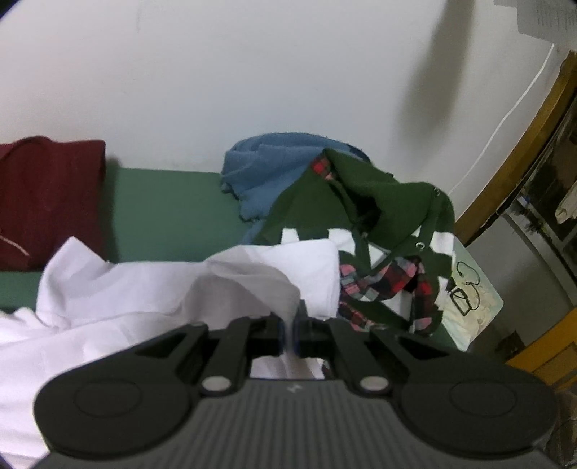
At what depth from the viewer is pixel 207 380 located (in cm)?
6.0

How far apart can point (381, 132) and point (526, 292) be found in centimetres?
238.2

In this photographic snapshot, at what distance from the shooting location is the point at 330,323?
0.102 meters

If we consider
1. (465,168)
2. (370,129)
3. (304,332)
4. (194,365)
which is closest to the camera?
(194,365)

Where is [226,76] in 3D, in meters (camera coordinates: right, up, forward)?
(-0.102, 0.241, 0.330)

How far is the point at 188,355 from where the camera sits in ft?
0.234

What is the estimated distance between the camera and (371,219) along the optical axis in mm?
309

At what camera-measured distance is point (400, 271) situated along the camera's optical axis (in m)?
0.282

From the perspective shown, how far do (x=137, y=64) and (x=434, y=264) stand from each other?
1.493ft

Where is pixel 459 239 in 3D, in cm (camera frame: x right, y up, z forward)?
(92.4, 1.8, 132.9)

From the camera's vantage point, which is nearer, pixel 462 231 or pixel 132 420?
pixel 132 420

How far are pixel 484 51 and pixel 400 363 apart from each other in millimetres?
800

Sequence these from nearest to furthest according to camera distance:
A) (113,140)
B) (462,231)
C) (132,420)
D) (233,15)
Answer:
1. (132,420)
2. (233,15)
3. (113,140)
4. (462,231)

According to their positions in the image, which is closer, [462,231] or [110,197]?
[110,197]

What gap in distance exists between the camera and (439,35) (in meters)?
0.382

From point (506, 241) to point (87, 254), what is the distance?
9.090 feet

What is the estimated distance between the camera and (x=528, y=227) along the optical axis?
1.737 m

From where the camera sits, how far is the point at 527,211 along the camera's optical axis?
168.3 centimetres

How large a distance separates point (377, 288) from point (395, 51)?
1.439ft

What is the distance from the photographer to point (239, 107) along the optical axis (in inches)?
14.96

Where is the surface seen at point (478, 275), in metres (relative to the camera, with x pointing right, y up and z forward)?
(0.820, -0.147, 1.013)

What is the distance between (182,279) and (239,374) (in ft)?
0.643

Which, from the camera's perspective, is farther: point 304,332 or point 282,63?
point 282,63
